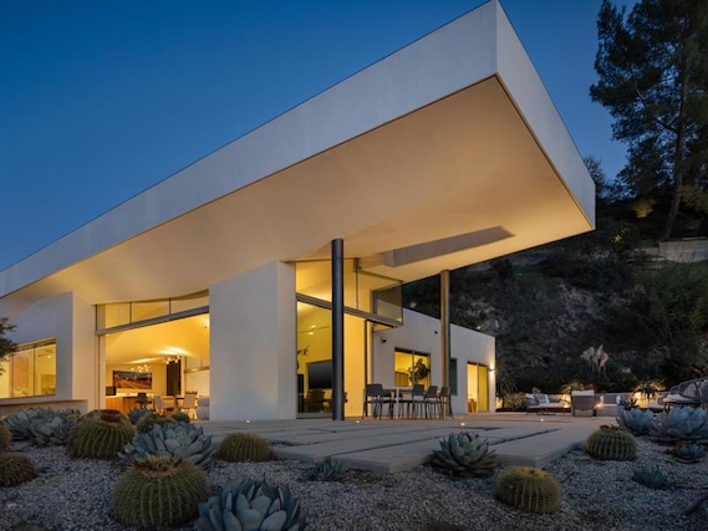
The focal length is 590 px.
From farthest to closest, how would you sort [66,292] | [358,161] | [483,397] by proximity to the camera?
1. [483,397]
2. [66,292]
3. [358,161]

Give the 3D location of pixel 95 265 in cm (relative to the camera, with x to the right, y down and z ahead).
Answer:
(-661, 0, 1498)

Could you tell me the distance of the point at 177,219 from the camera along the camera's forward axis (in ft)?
39.5

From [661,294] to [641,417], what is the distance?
2463cm

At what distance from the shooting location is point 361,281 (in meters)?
14.6

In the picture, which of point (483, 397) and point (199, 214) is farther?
point (483, 397)

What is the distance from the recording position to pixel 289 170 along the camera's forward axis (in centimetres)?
1004

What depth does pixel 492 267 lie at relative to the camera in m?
33.6

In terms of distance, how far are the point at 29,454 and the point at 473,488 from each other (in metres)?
3.59

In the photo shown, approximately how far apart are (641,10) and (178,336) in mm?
32259

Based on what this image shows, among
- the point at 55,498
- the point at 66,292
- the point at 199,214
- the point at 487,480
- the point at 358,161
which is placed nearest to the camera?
the point at 55,498

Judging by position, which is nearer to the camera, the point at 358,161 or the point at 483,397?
the point at 358,161

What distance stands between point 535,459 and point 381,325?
11.2 metres

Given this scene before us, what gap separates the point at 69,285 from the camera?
1642 centimetres

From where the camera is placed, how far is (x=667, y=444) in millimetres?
6413

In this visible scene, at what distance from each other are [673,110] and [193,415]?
98.8 feet

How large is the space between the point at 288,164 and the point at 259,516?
7833 mm

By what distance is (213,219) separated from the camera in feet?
38.4

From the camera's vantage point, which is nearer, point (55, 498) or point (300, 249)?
point (55, 498)

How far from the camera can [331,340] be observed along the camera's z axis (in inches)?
479

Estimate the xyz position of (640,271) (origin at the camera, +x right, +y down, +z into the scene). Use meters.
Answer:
(14.86, 0.32, 31.06)

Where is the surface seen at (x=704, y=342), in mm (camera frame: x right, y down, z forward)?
(16211, 3565, 27694)

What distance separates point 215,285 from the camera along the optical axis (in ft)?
42.9
